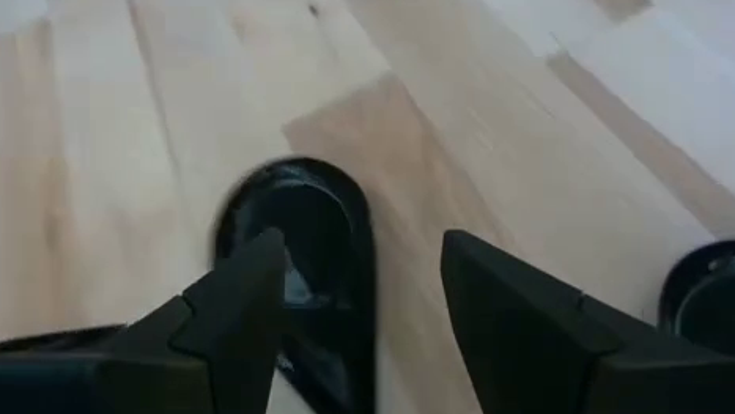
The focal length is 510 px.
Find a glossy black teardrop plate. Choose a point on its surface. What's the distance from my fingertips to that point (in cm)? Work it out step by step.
Where the fingertips would meet: pixel (367, 258), depth ≈ 11.0 cm
Glossy black teardrop plate: pixel (301, 197), depth ≈ 16.5 cm
Ahead = object depth − fingertip depth = 16.5 − 11.0 = 5.5 cm
Right of the fingertips ≈ -1.6 cm
Down from the fingertips ≈ -1.0 cm
Distance = √(ahead² + right² + down²) = √(5.5² + (-1.6)² + (-1.0)²) = 5.8 cm
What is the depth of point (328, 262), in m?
0.150
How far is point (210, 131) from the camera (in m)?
0.200
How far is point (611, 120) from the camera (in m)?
0.157
